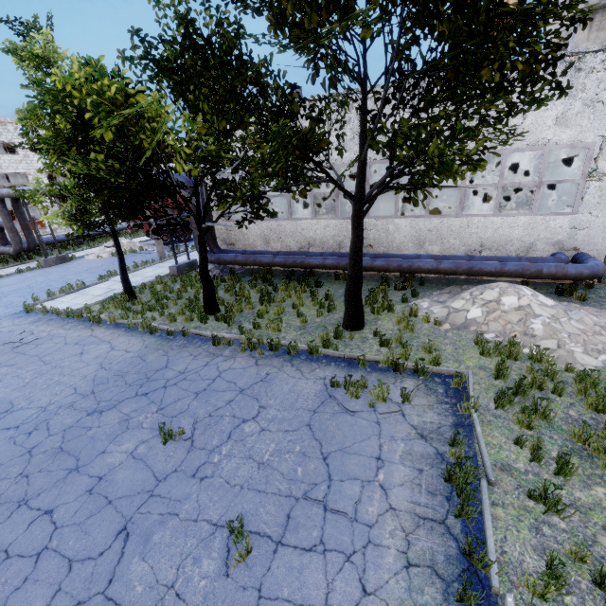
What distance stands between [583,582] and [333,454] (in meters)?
3.44

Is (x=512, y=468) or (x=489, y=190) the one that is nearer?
(x=512, y=468)

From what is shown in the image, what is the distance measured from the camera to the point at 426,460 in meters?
5.29

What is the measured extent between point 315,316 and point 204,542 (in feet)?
24.9

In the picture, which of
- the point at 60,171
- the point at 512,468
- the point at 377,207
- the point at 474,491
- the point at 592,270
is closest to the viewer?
the point at 474,491

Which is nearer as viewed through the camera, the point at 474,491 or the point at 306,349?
the point at 474,491

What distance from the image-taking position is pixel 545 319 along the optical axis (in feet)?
28.4

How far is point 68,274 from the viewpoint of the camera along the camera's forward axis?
64.2 feet

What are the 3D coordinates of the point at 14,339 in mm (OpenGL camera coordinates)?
(-10378, -1312, -10906)

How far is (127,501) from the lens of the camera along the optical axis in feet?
16.3

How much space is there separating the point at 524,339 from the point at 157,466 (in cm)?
951

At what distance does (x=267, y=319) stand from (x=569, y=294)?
11.2 m

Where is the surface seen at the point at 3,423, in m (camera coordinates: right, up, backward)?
(-6.82, -2.75, -6.89)

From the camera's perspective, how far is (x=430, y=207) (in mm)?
14266

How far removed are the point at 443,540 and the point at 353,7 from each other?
32.9ft

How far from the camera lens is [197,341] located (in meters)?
9.92

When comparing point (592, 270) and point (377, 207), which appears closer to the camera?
point (592, 270)

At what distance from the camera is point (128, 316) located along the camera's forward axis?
39.3ft

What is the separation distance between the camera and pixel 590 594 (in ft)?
11.6

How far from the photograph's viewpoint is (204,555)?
4168 mm

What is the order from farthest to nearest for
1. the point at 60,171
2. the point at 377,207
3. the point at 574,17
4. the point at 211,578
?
the point at 377,207, the point at 60,171, the point at 574,17, the point at 211,578

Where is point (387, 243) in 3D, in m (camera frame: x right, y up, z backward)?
(4.06, 2.83, -14.51)

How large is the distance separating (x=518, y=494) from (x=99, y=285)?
19222 millimetres
